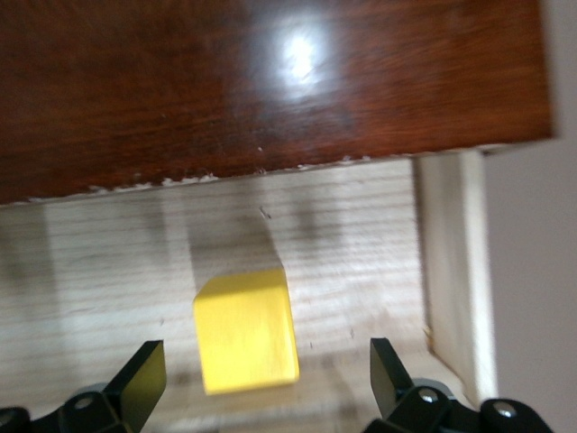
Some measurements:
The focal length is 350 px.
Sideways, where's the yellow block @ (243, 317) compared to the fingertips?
1.3 centimetres left
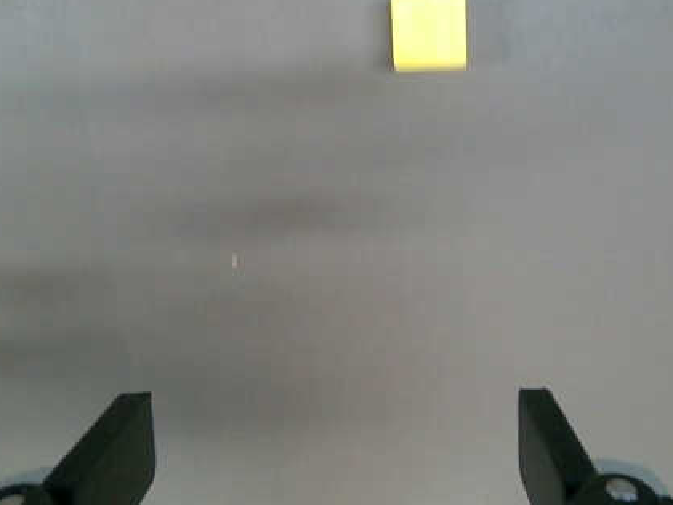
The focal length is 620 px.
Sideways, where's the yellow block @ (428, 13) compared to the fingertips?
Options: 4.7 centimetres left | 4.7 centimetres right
4.7 centimetres right
